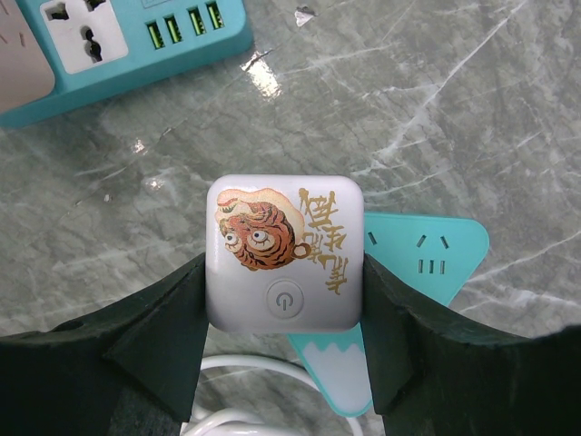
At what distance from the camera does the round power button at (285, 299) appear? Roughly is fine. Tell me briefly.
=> The distance between the lens and the round power button at (285, 299) is 12 cm.
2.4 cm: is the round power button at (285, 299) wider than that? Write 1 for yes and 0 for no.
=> 0
